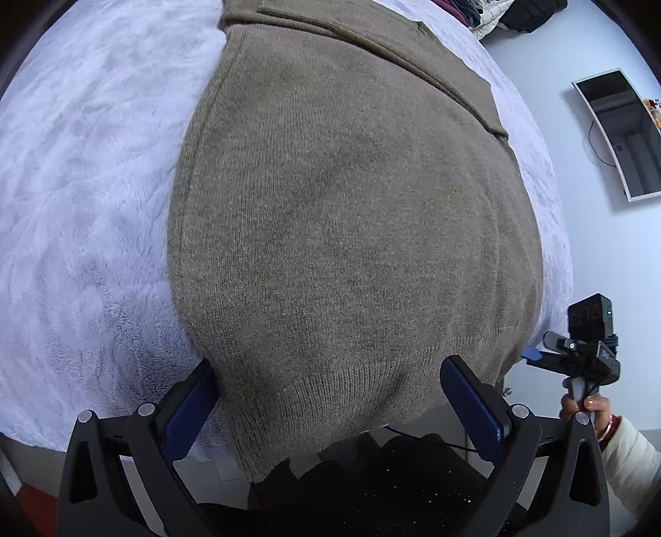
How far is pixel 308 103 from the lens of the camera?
0.401 feet

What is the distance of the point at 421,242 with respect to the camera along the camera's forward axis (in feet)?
0.491

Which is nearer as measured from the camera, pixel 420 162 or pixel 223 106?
pixel 223 106

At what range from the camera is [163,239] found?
0.103m

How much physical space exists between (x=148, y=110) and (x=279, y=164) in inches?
3.88

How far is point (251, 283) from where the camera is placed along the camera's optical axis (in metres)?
0.109

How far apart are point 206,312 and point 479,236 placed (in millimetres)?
196

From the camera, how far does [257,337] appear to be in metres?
0.110

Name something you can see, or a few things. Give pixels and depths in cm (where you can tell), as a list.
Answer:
- brown knitted sweater (351,215): 13.1 cm
- fluffy pale lilac blanket (83,206)

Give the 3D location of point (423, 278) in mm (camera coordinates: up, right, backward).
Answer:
(2, 57, -150)

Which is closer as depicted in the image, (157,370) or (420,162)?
(157,370)

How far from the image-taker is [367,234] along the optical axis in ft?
0.440

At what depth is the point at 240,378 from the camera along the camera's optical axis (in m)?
0.107

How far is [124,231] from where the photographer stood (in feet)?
0.306

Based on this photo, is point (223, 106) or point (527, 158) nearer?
point (223, 106)

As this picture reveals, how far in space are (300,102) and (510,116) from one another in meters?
0.561

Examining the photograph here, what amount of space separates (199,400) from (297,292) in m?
0.065

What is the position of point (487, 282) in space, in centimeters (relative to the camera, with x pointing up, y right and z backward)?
(0.0, 12.8, -18.1)
